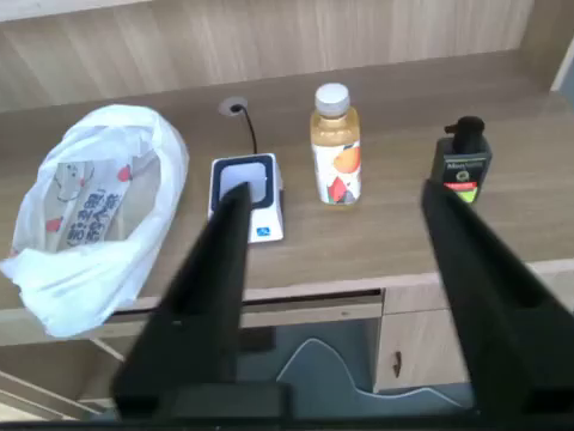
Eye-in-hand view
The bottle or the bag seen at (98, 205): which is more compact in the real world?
the bottle
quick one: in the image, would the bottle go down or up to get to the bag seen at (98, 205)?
down
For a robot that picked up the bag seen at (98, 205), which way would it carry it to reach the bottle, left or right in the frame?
right
